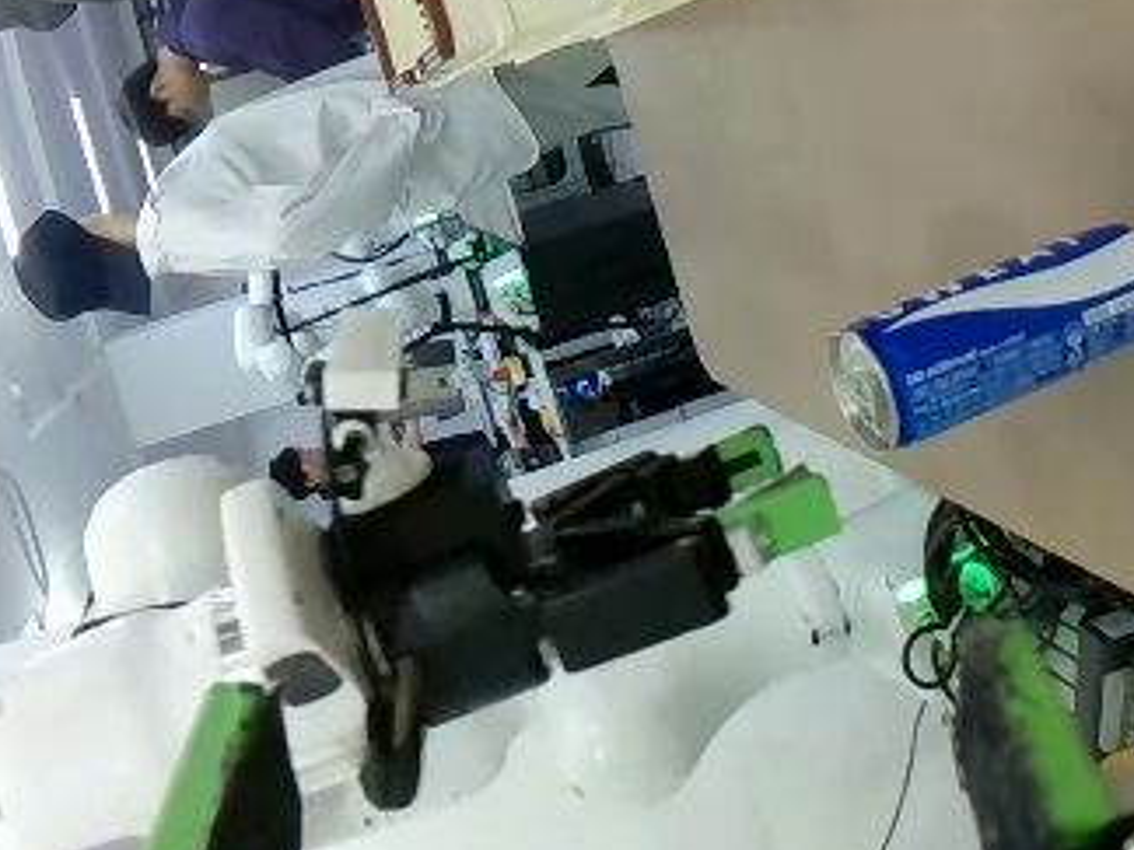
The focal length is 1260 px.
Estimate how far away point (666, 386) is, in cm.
388.4
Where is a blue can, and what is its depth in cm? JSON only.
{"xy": [1034, 320], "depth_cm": 46.4}
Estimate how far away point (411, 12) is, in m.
1.054
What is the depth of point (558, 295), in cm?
343.6
